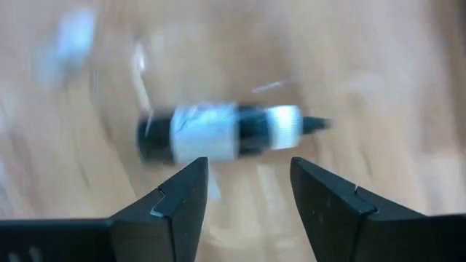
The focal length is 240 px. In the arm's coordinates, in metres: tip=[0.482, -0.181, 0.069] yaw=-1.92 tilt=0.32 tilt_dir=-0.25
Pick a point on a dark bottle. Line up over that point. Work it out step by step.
Dark bottle: at (226, 132)
Going straight down, the gripper lands at: (250, 156)
Offset right in the picture ≈ -0.015 m
Offset up in the picture ≈ 0.016 m
Picture right, in the arm's axes = (cos(yaw), sin(yaw)) = (cos(-1.92), sin(-1.92)) = (-0.342, -0.940)
Picture up, in the arm's axes = (-sin(yaw), cos(yaw)) = (0.940, -0.342)
Move = offset right × picture right + offset up × picture up = -0.015 × (-0.342, -0.940) + 0.016 × (0.940, -0.342) = (0.020, 0.009) m
New position = tip + move = (0.482, -0.181) + (0.020, 0.009) = (0.502, -0.172) m
Distance to move = √(0.020² + 0.009²) = 0.022 m
Lined up before moving (within 0.02 m)? 0.022 ≥ 0.02, so no
